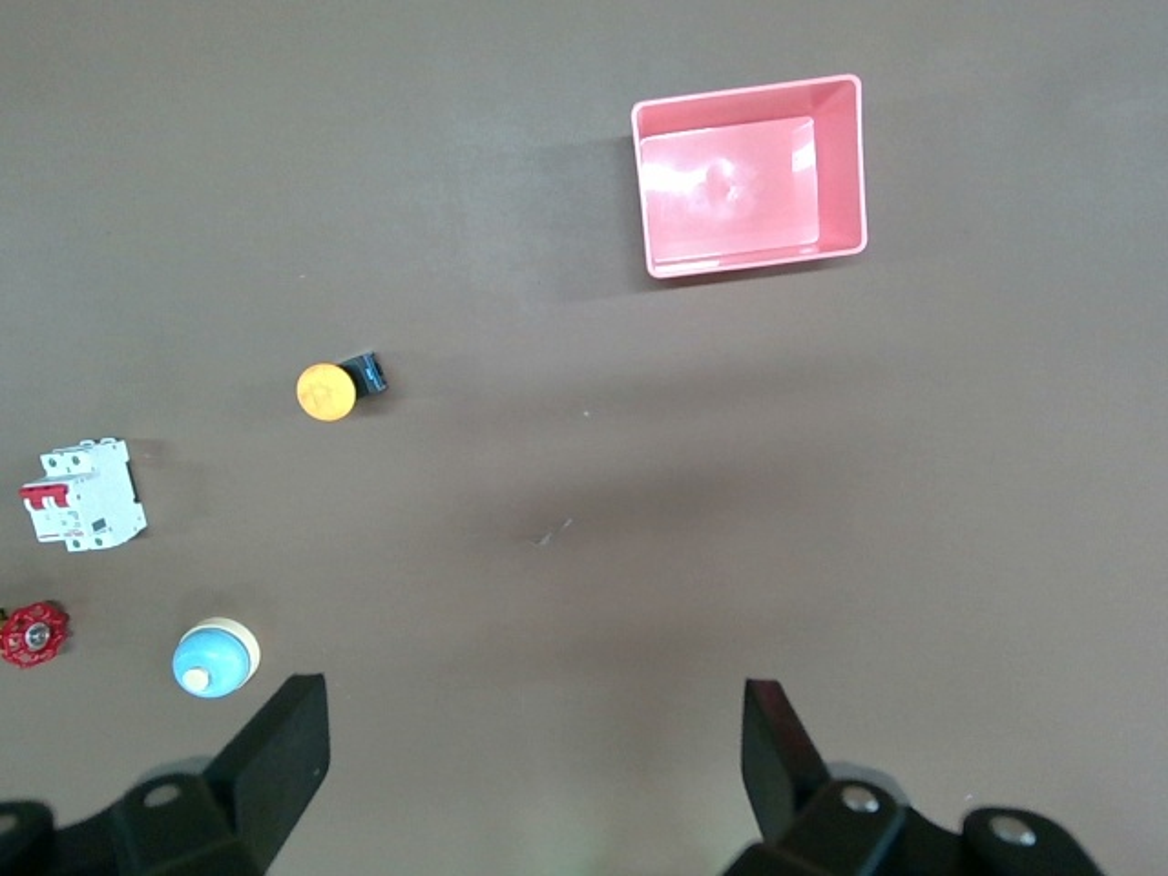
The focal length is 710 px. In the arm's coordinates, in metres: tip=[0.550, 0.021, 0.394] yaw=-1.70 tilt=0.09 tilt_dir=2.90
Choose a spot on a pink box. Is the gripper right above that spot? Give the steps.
Pink box: pixel (749, 172)
Spot straight below the gripper: (574, 415)
Offset right in the picture ≈ 0.130 m
Offset up in the picture ≈ 0.179 m
Picture right, in the arm's axes = (cos(yaw), sin(yaw)) = (cos(-1.70), sin(-1.70)) = (-0.129, -0.992)
Picture up, in the arm's axes = (-sin(yaw), cos(yaw)) = (0.992, -0.129)
Move = offset right · picture right + offset up · picture up = 0.130 · (-0.129, -0.992) + 0.179 · (0.992, -0.129) = (0.161, -0.152) m
Target = tip + move = (0.550, 0.021) + (0.161, -0.152) = (0.711, -0.131) m
Distance to move = √(0.161² + (-0.152)²) = 0.221 m
Lined up (within 0.02 m)? 0.221 ≥ 0.02, so no
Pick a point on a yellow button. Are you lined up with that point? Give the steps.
Yellow button: pixel (325, 391)
Spot straight below the gripper: (574, 415)
Offset right in the picture ≈ -0.164 m
Offset up in the picture ≈ 0.032 m
Picture right, in the arm's axes = (cos(yaw), sin(yaw)) = (cos(-1.70), sin(-1.70)) = (-0.129, -0.992)
Picture up, in the arm's axes = (-sin(yaw), cos(yaw)) = (0.992, -0.129)
Move = offset right · picture right + offset up · picture up = -0.164 · (-0.129, -0.992) + 0.032 · (0.992, -0.129) = (0.053, 0.159) m
Target = tip + move = (0.550, 0.021) + (0.053, 0.159) = (0.603, 0.180) m
Distance to move = √(0.053² + 0.159²) = 0.168 m
Lined up (within 0.02 m)? 0.168 ≥ 0.02, so no
